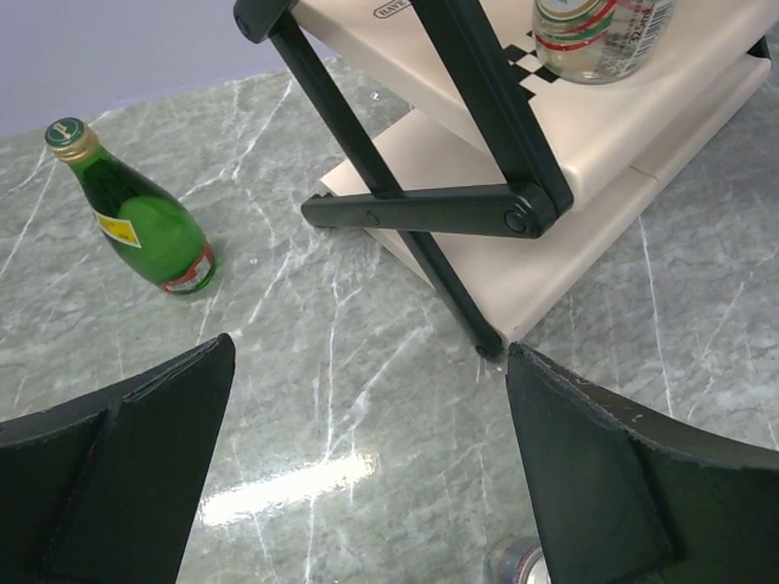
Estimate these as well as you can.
Prompt: Would a robot that believes the bottom tier is further right than the green bottle at pixel [144, 224] in this view be mistaken?
(1) no
(2) yes
Response: (1) no

Prompt: Which direction, left or right as seen by the camera, moves the green bottle at pixel [144, 224] horizontally farther from the bottom tier?
(1) right
(2) left
Response: (2) left

